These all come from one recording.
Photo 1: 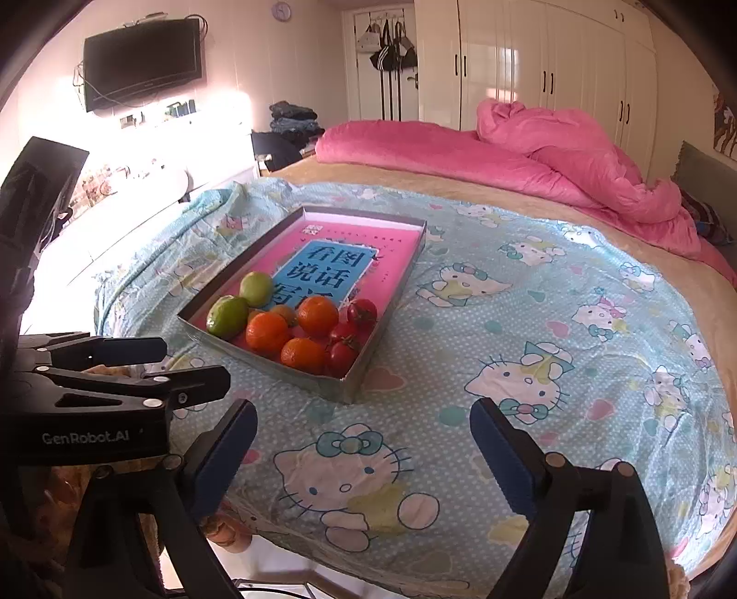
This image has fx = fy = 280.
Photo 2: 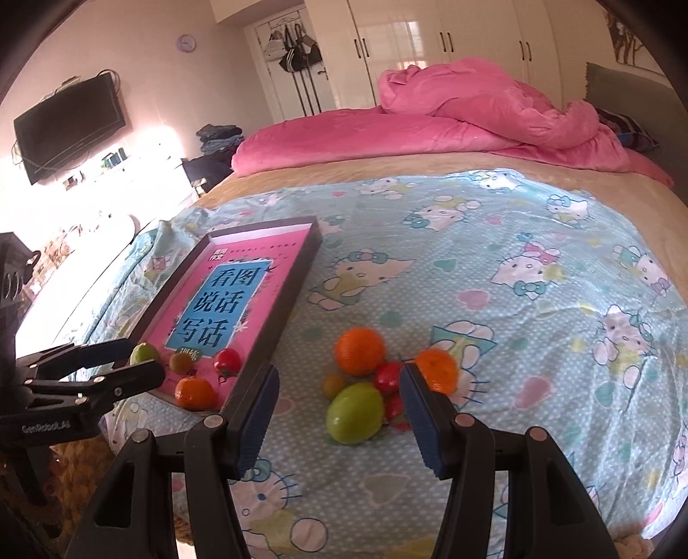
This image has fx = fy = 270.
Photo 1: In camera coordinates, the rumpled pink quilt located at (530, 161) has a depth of 64 centimetres.
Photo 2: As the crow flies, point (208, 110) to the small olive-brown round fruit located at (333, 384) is 267 centimetres.
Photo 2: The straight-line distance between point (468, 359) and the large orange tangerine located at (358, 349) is 10 centimetres.
